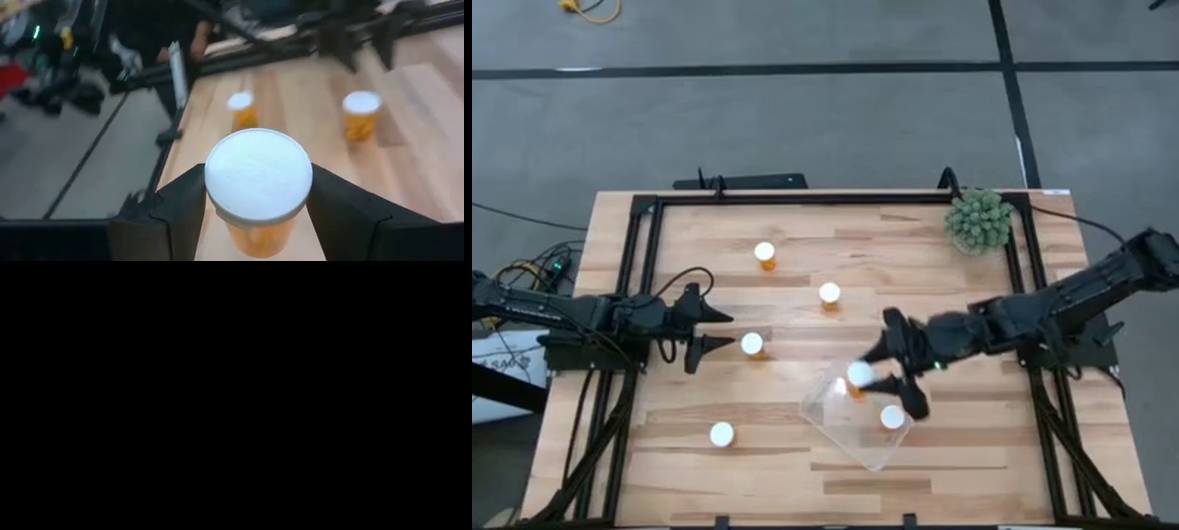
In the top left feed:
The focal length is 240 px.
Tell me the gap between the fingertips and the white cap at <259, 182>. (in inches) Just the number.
0.7
